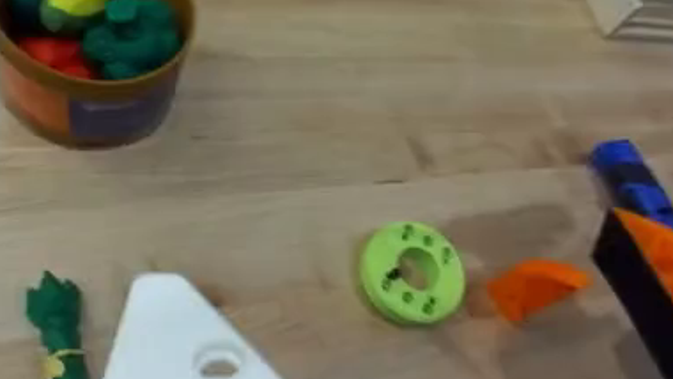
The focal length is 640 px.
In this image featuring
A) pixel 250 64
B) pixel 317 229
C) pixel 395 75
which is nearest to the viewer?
pixel 317 229

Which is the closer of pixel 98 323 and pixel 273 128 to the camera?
pixel 98 323

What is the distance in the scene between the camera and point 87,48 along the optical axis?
43.8cm

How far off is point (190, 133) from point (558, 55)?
45.8cm

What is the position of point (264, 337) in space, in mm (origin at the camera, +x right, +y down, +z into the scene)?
(-53, 110, 473)

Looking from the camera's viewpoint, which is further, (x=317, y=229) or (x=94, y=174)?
(x=317, y=229)

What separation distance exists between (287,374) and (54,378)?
0.526ft

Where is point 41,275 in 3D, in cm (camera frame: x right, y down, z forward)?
(-20.4, 5.9, 43.3)

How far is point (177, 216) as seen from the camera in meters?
0.492

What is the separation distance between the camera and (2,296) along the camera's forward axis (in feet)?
1.365

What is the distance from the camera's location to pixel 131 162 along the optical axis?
0.499 metres

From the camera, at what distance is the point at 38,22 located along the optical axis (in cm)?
44.7

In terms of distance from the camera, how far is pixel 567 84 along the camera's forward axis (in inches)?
29.51

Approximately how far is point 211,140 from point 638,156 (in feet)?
1.430

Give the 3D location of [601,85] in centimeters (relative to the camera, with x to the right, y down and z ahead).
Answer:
(30.6, -12.0, 77.2)

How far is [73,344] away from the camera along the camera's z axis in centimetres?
40.6

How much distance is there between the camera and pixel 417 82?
0.661 meters

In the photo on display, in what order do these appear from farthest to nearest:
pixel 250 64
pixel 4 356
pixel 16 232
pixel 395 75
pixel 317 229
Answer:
pixel 395 75
pixel 250 64
pixel 317 229
pixel 16 232
pixel 4 356

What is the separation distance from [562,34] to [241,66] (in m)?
0.415

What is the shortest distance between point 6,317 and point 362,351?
0.256m

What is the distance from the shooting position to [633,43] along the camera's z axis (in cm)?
83.6

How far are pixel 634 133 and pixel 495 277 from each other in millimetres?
296

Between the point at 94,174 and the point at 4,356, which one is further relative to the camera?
the point at 94,174
